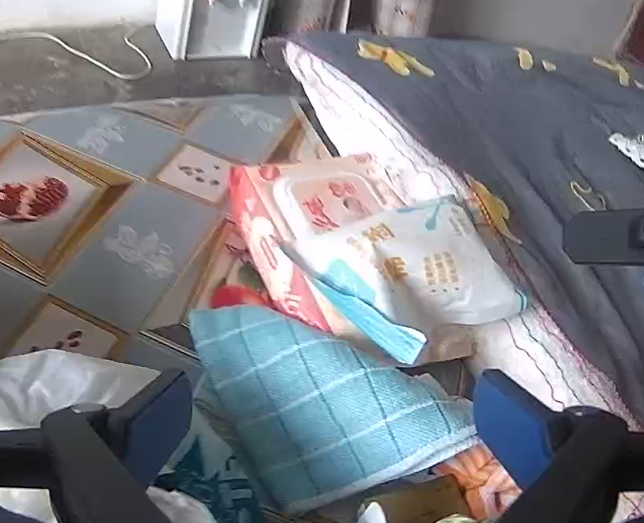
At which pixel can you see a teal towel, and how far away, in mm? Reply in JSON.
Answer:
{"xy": [327, 406], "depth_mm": 302}

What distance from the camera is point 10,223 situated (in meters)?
0.385

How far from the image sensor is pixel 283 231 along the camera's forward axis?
1.212 ft

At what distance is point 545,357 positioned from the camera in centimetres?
34.0

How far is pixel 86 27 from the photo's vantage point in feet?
5.280

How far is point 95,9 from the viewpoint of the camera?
1.587 meters

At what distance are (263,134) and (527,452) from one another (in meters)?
0.453

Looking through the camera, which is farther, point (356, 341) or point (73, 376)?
point (356, 341)

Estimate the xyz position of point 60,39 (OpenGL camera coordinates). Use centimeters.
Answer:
(-78.2, 65.3, -154.8)

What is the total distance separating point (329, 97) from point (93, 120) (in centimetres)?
20.9

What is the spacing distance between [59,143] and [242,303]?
22.0cm

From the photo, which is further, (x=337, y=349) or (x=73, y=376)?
(x=337, y=349)

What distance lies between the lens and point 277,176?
400 mm

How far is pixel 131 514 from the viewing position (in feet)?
0.216

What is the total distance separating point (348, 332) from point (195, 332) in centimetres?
9.2

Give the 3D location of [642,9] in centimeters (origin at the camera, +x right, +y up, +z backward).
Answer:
(153.3, 119.8, -233.9)

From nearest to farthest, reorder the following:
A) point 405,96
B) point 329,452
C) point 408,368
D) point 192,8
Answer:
point 329,452, point 408,368, point 405,96, point 192,8

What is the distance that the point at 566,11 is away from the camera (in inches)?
88.49
